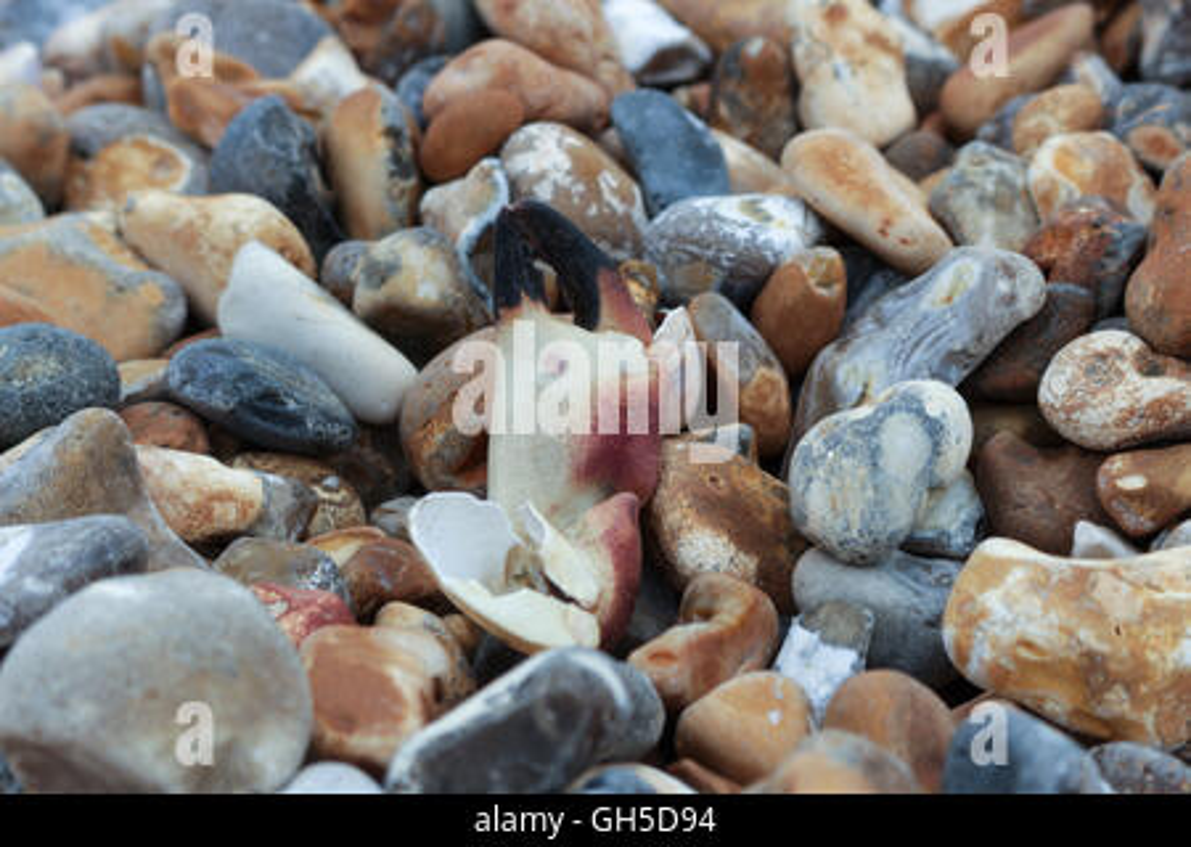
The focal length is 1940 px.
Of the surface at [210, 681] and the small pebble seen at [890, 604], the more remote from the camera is the small pebble seen at [890, 604].
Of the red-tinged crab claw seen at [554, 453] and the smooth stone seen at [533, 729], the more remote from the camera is the red-tinged crab claw.
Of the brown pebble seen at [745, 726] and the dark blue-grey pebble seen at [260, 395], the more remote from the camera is the dark blue-grey pebble.
